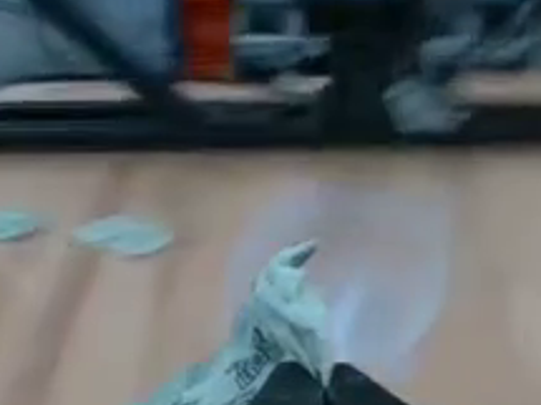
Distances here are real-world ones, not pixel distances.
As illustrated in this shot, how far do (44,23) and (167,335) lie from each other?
0.991ft

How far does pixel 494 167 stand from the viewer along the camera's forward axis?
62.8 cm

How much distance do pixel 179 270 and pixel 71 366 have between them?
0.347 ft

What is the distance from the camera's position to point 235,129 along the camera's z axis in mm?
650

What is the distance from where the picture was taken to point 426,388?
1.259 feet

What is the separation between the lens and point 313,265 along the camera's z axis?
0.491 meters

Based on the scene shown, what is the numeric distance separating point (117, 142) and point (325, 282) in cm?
25.7

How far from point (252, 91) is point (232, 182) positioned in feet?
0.547

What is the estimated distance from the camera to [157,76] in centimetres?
63.8

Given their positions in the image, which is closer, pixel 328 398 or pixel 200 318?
pixel 328 398

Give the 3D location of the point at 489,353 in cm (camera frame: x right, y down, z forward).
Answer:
(11.0, 7.7, 41.2)

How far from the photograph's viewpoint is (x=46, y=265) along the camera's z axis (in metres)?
0.489

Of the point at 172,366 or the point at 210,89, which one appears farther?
the point at 210,89

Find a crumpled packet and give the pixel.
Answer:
(255, 376)

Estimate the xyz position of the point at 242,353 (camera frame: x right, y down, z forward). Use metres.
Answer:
(-0.004, 0.023, 0.121)

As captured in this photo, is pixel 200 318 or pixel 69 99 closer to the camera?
pixel 200 318

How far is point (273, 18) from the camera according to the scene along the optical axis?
95.31 inches

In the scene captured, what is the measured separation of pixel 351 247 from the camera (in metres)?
0.511
